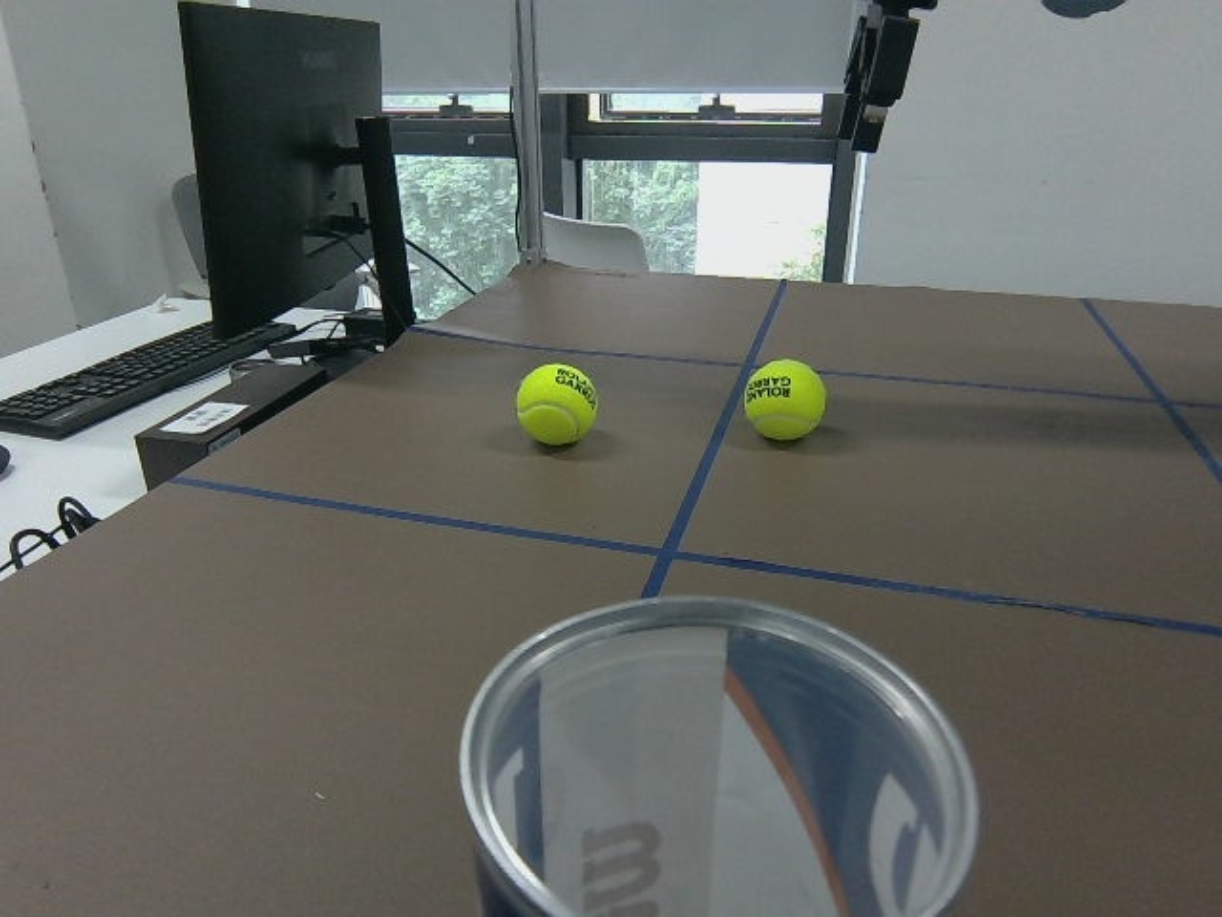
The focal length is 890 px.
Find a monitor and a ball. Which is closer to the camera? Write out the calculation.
Monitor: pixel (291, 132), depth ≈ 98.7 cm
Ball: pixel (558, 396), depth ≈ 72.4 cm
Compare the depths: 72.4 < 98.7
Answer: ball
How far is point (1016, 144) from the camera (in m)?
2.098
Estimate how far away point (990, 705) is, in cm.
46.0
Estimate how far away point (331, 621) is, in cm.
52.8
